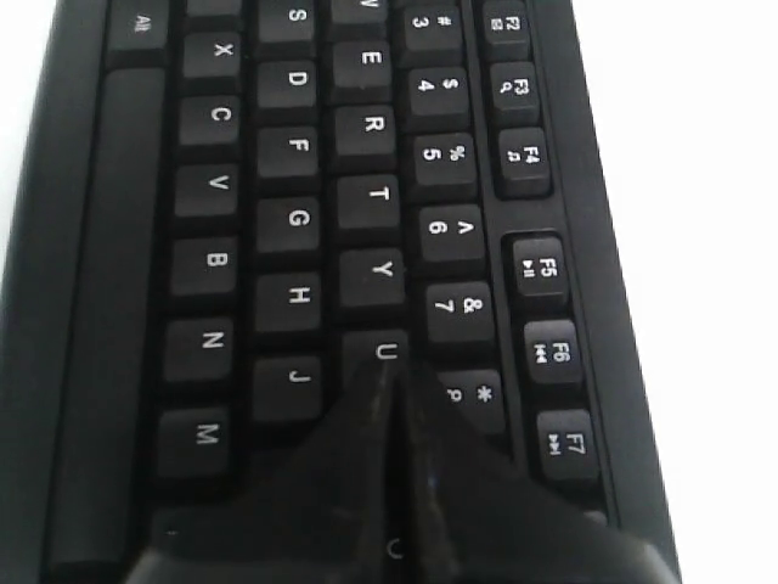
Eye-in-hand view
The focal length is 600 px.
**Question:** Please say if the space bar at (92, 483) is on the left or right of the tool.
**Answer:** Left

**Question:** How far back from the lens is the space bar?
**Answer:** 12.2 centimeters

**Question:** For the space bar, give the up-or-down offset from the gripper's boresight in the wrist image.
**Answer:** Down: 1.0 centimeters

